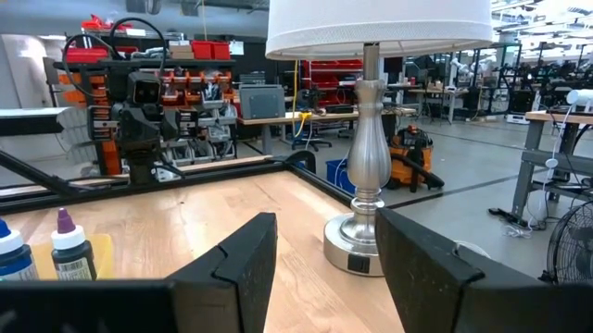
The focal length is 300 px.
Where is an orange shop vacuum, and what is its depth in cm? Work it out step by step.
Location: (410, 148)
Opposite edges: (415, 192), (419, 130)
Apparent size = sqrt((419 - 415)**2 + (192 - 130)**2) = 62 px
Actual size ~ 61.1 cm
Distance from the camera = focal length * actual size / apparent size = 300 * 61.1 / 62 = 295.6 cm
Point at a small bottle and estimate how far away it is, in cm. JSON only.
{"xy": [72, 249], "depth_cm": 30.7}
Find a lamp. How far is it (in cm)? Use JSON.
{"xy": [326, 29], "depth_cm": 25.9}
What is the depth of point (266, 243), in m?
0.081
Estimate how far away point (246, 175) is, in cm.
79.6
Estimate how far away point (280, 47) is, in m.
0.297
